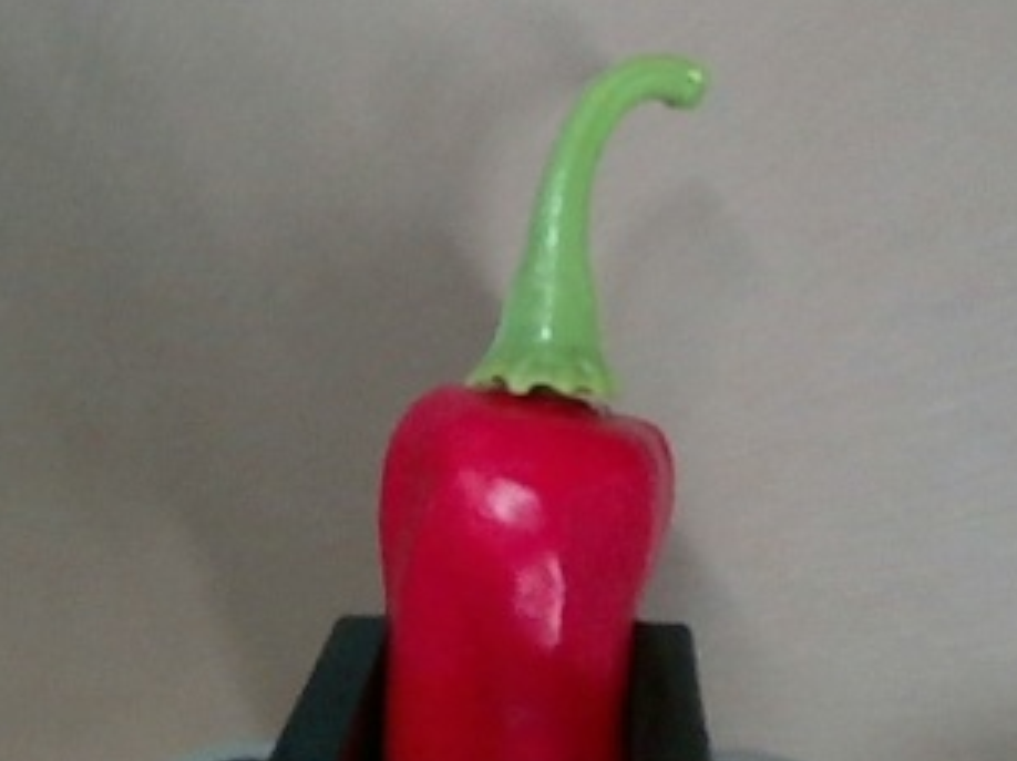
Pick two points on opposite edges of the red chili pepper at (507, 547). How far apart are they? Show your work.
Actual size ~ 3.0 cm
Endpoints: (380, 538), (652, 558)
Size in pixels = sqrt((652 - 380)**2 + (558 - 538)**2) = 273 px
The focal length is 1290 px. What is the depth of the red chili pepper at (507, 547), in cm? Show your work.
Depth = focal length * actual size / size in pixels = 1290 * 3.0 / 273 = 14.2 cm
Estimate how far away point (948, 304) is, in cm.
19.3
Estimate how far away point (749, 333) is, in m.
0.193
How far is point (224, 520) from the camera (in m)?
0.193
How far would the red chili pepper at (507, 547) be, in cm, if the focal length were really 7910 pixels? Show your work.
Depth = focal length * actual size / size in pixels = 7910 * 3.0 / 273 = 86.9 cm
